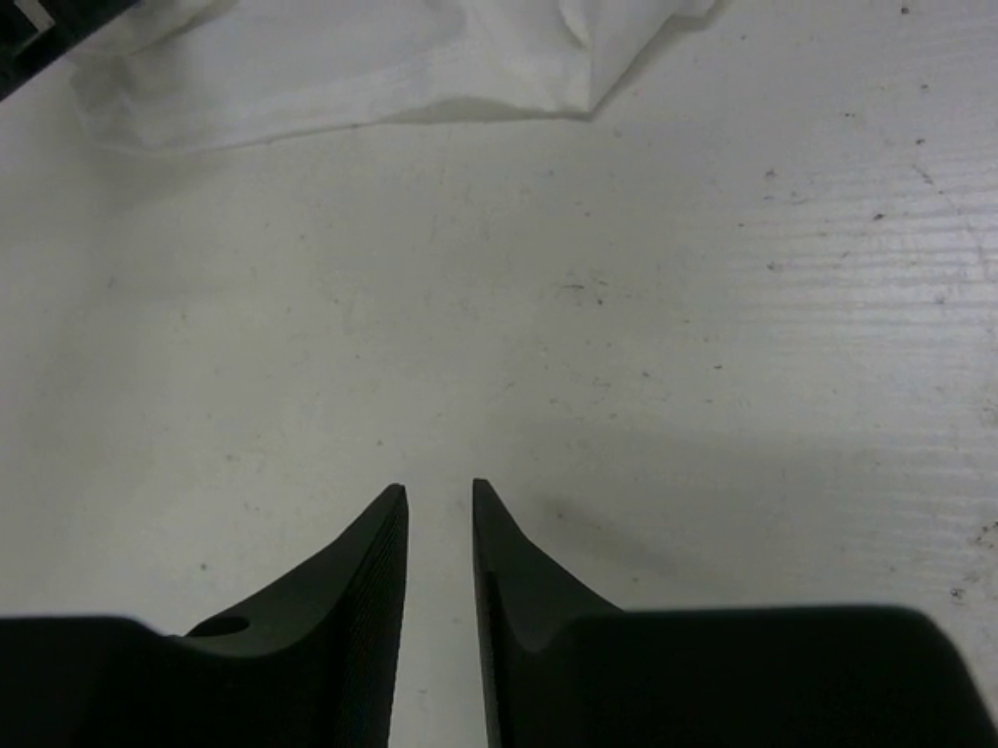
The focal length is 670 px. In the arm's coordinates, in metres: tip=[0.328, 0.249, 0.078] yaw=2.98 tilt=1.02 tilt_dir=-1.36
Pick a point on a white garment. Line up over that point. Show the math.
White garment: at (184, 75)
Going straight down, the gripper lands at: (544, 481)
Gap right in the image ≈ -0.153 m
Gap up in the image ≈ 0.167 m
Image right, in the arm's axes = (cos(yaw), sin(yaw)) = (cos(2.98), sin(2.98)) = (-0.987, 0.161)
Image up, in the arm's axes = (-sin(yaw), cos(yaw)) = (-0.161, -0.987)
Move = gap right · image right + gap up · image up = -0.153 · (-0.987, 0.161) + 0.167 · (-0.161, -0.987) = (0.124, -0.189) m
Goal = tip + move = (0.328, 0.249) + (0.124, -0.189) = (0.452, 0.060) m
Length of the move = √(0.124² + (-0.189)²) = 0.226 m
Lined up before the move (within 0.02 m)? 0.226 ≥ 0.02, so no
